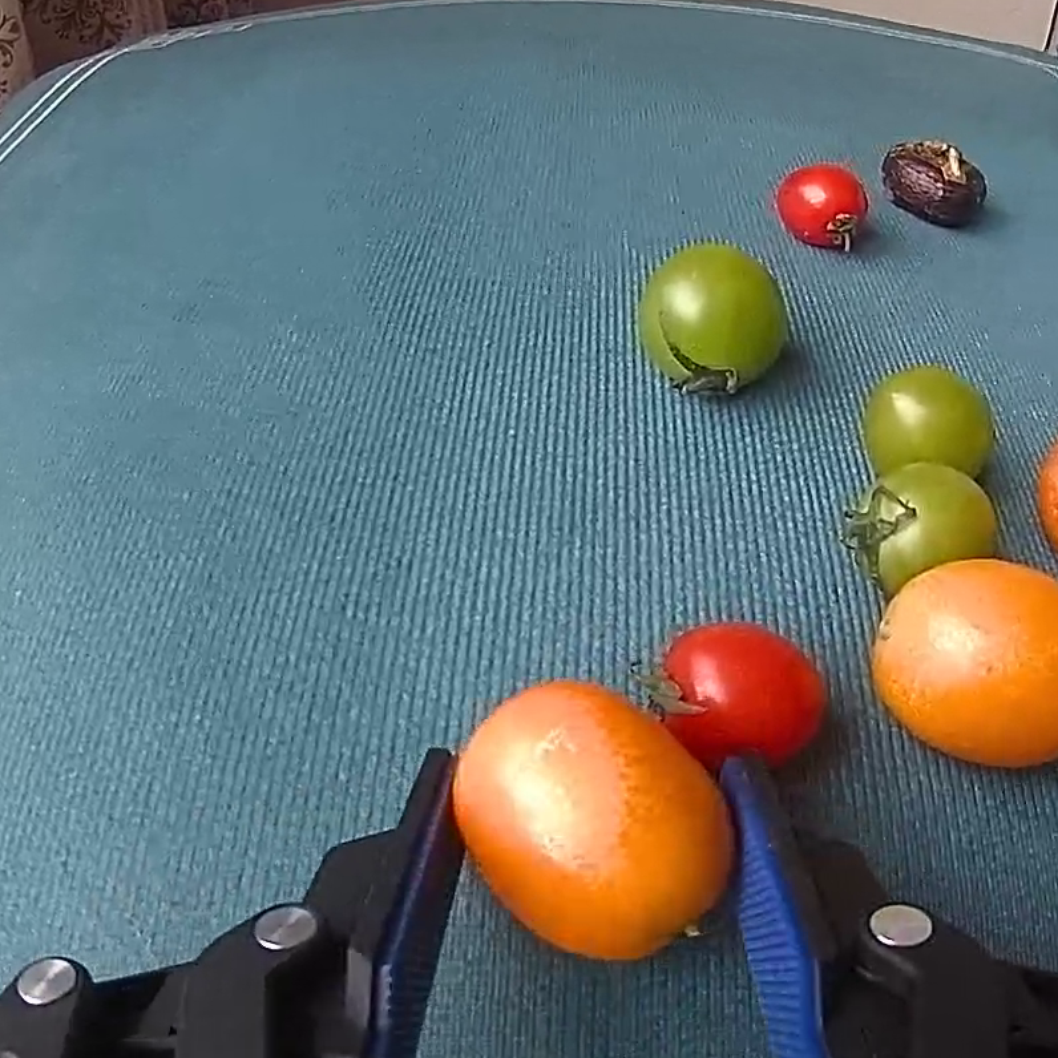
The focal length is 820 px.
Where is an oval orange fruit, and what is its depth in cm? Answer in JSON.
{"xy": [592, 823], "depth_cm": 9.8}
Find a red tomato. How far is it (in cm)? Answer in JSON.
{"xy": [820, 205], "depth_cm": 22.9}
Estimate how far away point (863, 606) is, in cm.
16.2
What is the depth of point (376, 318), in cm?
20.6
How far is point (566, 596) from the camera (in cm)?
15.9
